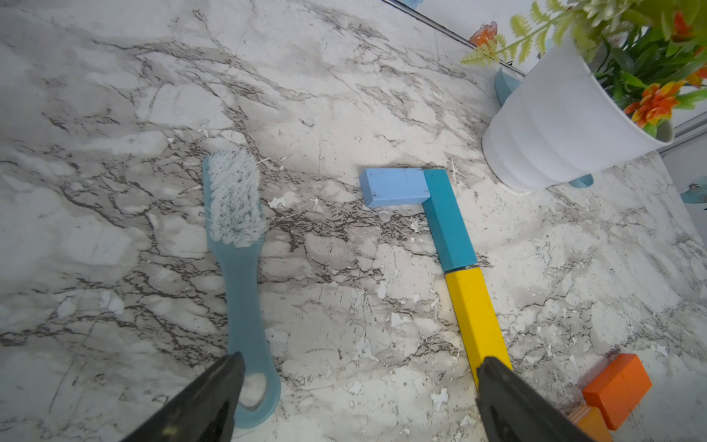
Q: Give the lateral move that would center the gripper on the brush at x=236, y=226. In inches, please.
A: left by 3.0 in
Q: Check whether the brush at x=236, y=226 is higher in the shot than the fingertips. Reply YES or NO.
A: YES
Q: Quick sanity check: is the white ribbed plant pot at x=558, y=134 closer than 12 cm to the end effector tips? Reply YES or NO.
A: NO
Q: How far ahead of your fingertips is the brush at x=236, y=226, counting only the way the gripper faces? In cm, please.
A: 8.0 cm
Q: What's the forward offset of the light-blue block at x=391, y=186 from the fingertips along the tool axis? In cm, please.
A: 14.4 cm
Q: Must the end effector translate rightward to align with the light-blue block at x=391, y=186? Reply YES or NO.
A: YES
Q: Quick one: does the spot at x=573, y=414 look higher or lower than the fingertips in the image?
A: lower
